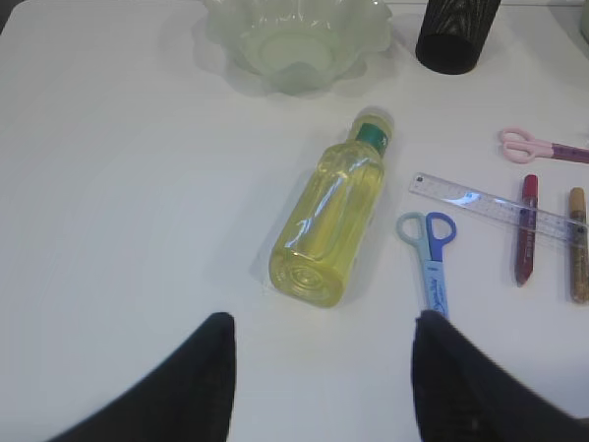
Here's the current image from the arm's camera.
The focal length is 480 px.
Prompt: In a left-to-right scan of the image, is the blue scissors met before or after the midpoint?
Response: after

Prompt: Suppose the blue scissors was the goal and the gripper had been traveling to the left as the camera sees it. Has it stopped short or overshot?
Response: overshot

